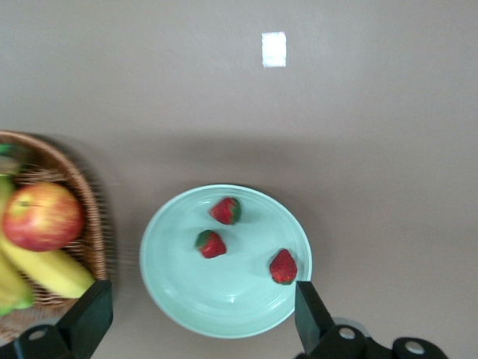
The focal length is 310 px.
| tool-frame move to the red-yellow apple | 6.8 inches left, 0.1 inches up, 5.7 inches forward |
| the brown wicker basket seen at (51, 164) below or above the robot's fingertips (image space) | above |
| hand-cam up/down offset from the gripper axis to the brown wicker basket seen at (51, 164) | 2.0 inches up |
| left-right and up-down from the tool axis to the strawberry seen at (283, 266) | 3.0 inches right, 2.5 inches down |
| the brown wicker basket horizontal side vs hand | left |
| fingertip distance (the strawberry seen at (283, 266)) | 8.2 inches |
